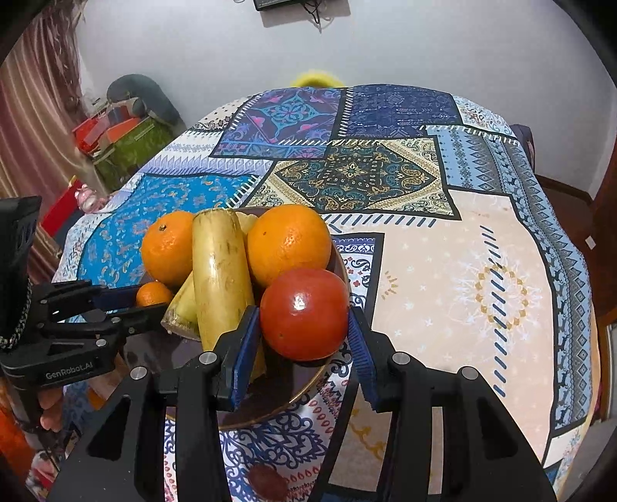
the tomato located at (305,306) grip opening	4.2 centimeters.
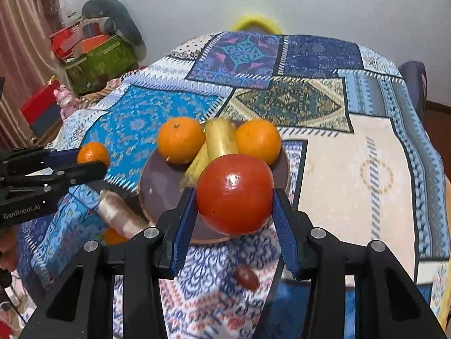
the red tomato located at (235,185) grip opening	4.2 centimeters.
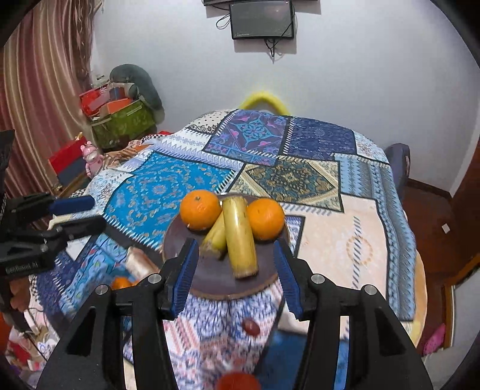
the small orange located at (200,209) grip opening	6.4 centimeters.
